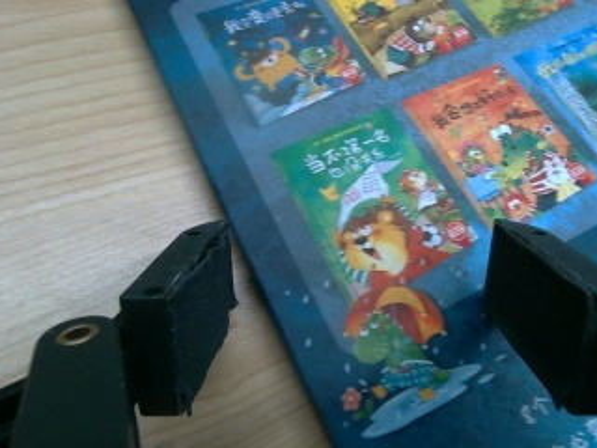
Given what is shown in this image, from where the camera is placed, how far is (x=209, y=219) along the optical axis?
0.119 m

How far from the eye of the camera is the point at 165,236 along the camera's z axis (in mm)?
114

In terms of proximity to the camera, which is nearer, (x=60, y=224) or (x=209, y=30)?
(x=60, y=224)

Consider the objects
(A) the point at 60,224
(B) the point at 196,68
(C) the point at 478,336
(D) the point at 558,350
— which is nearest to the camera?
(D) the point at 558,350

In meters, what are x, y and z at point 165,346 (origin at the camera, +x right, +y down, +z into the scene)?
(-0.021, 0.020, 0.066)

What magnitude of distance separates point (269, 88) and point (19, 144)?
0.073 meters

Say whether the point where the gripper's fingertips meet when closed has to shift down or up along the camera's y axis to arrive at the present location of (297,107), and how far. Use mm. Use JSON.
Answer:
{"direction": "up", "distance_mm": 44}

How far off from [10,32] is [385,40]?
0.124 meters

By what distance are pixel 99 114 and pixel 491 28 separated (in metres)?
0.136

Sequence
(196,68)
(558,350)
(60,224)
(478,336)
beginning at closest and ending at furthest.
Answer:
(558,350), (478,336), (60,224), (196,68)

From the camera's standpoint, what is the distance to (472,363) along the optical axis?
3.36 inches

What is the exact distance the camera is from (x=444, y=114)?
12.5cm

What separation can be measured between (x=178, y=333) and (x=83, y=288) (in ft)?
0.161

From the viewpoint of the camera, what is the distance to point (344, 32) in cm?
13.8

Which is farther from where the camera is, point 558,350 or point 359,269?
point 359,269

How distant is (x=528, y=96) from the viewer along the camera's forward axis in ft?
0.423

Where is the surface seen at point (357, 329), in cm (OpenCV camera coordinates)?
(1.5, 2.6, 10.1)

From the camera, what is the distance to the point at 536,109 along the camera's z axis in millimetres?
127

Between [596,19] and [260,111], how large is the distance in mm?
130

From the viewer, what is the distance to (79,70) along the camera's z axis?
136mm

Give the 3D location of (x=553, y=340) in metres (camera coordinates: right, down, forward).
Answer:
(0.045, 0.021, 0.069)

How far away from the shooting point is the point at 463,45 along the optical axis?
0.137 meters

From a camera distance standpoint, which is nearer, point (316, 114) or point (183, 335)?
point (183, 335)

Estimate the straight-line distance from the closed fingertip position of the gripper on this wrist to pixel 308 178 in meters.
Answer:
0.025

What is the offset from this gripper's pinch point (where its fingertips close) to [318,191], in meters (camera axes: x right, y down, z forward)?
(-0.011, -0.017, 0.002)

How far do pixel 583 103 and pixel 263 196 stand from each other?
109 millimetres

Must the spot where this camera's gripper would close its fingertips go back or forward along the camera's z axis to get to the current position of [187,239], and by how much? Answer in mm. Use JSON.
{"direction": "back", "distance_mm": 28}
